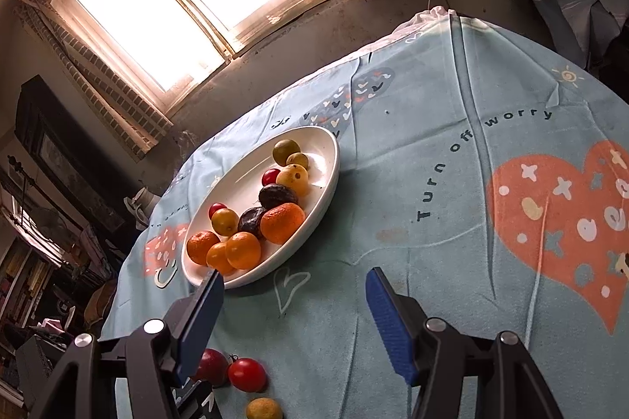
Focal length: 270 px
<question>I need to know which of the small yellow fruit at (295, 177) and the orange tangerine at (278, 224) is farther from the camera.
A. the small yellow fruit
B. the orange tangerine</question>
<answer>A.</answer>
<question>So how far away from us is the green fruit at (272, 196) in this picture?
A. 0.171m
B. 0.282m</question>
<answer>B.</answer>
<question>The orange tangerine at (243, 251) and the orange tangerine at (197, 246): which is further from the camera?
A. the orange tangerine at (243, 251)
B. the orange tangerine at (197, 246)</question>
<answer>B.</answer>
